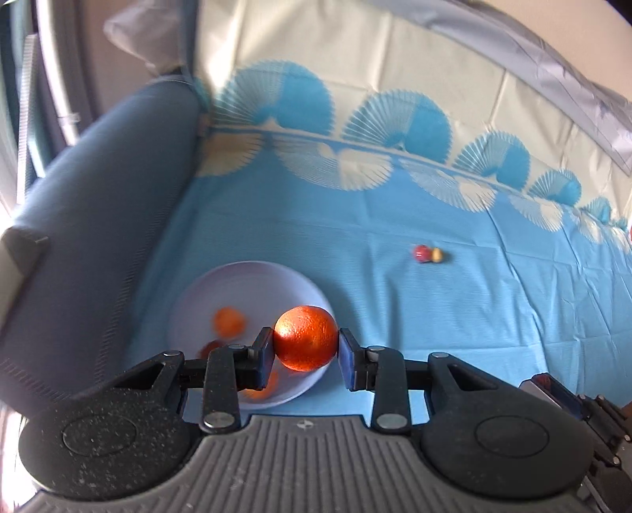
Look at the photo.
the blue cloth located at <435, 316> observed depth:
15.9 inches
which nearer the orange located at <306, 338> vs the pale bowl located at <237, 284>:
The orange
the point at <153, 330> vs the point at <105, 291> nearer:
The point at <105, 291>
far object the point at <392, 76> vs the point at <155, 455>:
The point at <392, 76>
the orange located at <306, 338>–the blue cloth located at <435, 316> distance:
13.2 inches
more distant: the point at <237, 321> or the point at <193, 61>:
The point at <193, 61>
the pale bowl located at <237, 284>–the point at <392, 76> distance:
20.8 inches
